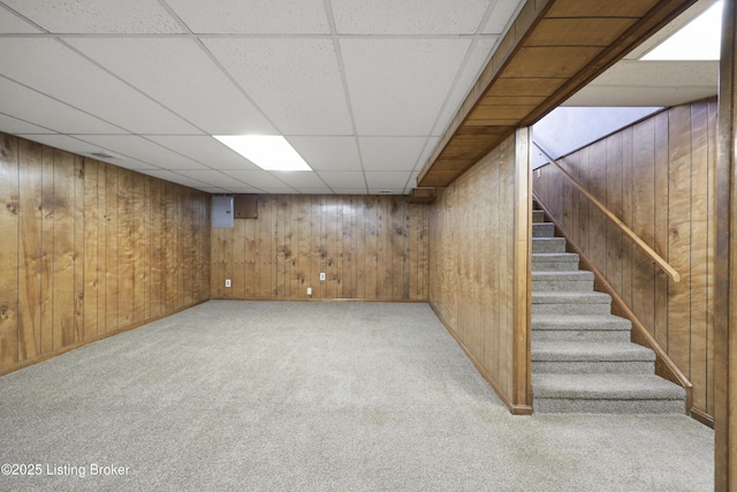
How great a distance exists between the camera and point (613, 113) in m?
2.63

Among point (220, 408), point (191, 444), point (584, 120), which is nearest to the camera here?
point (191, 444)

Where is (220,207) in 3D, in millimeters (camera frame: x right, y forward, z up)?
(-2891, 5559, 742)

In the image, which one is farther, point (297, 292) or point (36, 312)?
point (297, 292)

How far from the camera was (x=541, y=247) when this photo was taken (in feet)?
10.9

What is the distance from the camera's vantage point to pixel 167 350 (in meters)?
2.99

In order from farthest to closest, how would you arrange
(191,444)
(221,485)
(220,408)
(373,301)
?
(373,301) → (220,408) → (191,444) → (221,485)

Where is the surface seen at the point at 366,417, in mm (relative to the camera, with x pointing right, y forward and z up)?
(-11, 1893, -1141)

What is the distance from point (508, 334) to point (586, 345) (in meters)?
0.84

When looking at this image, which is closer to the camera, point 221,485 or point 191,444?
point 221,485

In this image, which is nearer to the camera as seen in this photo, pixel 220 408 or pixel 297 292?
pixel 220 408

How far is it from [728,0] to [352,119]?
1.70 meters

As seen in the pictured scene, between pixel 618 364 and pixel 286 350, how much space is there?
294 cm

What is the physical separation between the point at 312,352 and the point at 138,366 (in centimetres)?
156

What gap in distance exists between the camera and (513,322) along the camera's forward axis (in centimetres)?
201

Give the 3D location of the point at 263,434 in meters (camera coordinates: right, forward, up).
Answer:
(-0.64, 1.72, -1.14)

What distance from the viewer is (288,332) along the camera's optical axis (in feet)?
12.0

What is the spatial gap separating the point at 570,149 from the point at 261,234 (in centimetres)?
506

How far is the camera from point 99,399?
206cm

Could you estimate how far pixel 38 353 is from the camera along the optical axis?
2.68 metres

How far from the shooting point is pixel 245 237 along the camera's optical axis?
5.59m

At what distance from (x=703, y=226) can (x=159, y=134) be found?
4084 millimetres

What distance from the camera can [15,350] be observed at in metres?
2.51
